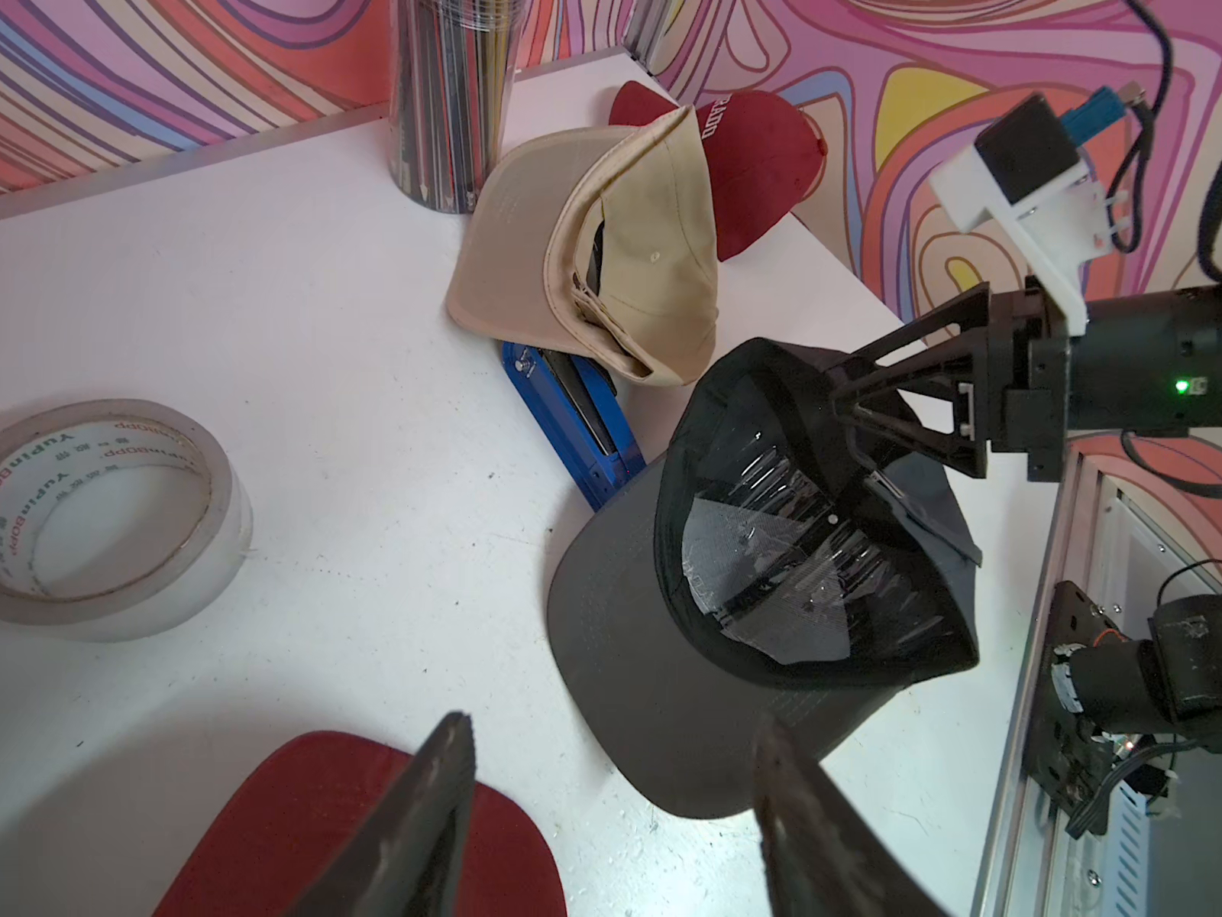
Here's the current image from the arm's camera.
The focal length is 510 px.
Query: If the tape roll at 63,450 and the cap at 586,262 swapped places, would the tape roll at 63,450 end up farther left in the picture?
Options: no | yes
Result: no
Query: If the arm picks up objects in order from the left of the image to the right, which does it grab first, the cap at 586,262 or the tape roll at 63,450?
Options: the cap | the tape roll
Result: the tape roll
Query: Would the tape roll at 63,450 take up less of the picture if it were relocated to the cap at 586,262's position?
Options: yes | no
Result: yes
